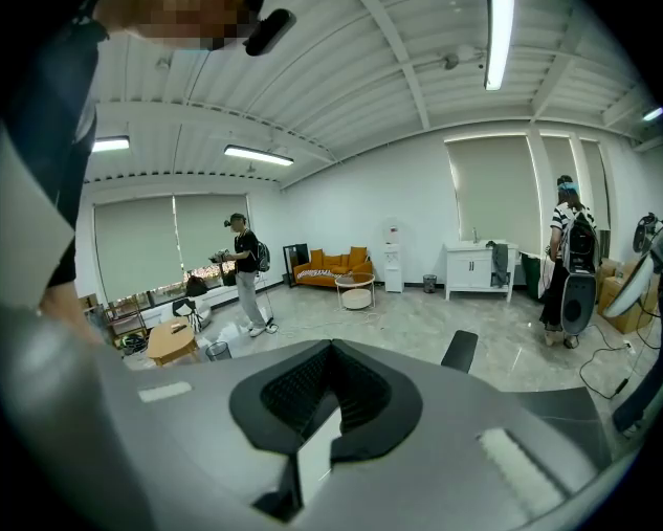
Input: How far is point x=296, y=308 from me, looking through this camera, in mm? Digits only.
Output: 2493
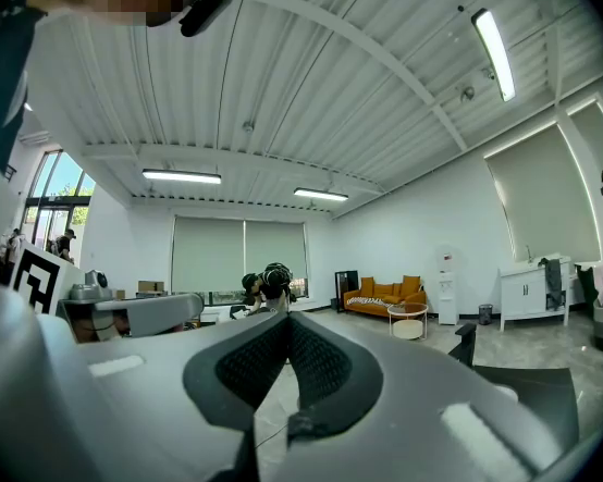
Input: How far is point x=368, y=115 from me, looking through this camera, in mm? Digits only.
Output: 1512
